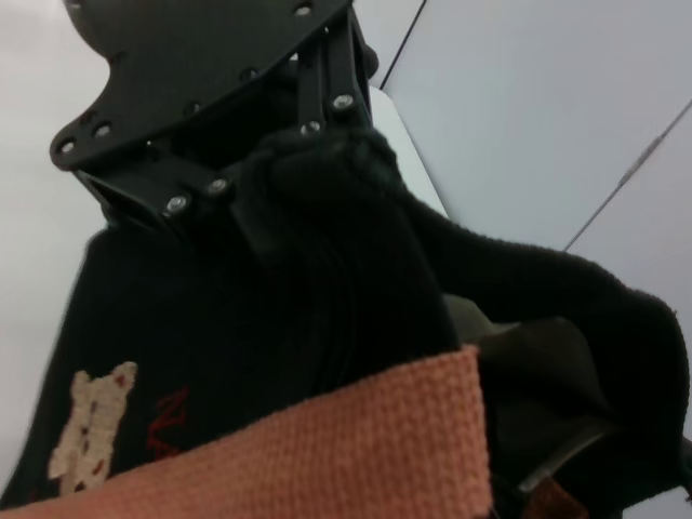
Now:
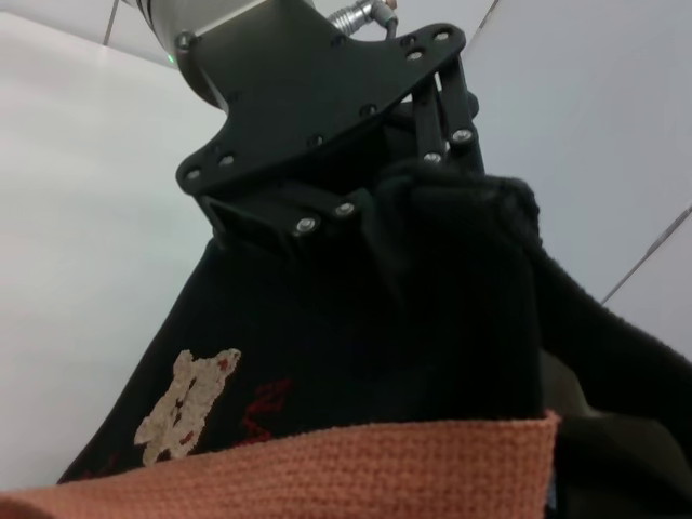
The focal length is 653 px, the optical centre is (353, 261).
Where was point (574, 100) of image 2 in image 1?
[543, 27]
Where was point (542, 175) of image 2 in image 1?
[513, 109]
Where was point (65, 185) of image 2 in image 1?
[18, 153]
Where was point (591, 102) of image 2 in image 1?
[560, 28]
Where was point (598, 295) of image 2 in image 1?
[573, 229]
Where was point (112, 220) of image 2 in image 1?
[70, 186]
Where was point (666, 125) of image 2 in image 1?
[635, 49]
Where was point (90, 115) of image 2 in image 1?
[40, 77]
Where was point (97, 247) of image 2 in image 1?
[56, 215]
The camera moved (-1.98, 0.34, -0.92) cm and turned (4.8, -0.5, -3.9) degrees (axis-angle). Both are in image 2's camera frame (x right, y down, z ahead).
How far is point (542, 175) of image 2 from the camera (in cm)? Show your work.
In image 1: (513, 109)
Lens distortion: small
Without the rotation = (513, 109) rotated by (-4.8, 0.5, 3.9) degrees = (525, 177)
Shift in x = 525 - 542 = -17 px
Pixels from centre = 525 - 353 = 172 px
Depth = (focal length × move right - pixels from centre × move ahead) / shift = (653 × (-1.98) - 172 × (-0.92)) / (-17) = (-1292.94 - (-158.24)) / (-17) = -1134.7 / (-17) = 66.7 cm
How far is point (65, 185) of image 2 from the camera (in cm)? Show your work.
In image 1: (18, 153)
Lens distortion: small
Without the rotation = (18, 153) rotated by (-4.8, 0.5, 3.9) degrees = (35, 187)
Shift in x = 35 - 65 = -30 px
Pixels from centre = 35 - 353 = -318 px
Depth = (focal length × move right - pixels from centre × move ahead) / shift = (653 × (-1.98) - (-318) × (-0.92)) / (-30) = (-1292.94 - 292.56) / (-30) = -1585.5 / (-30) = 52.9 cm
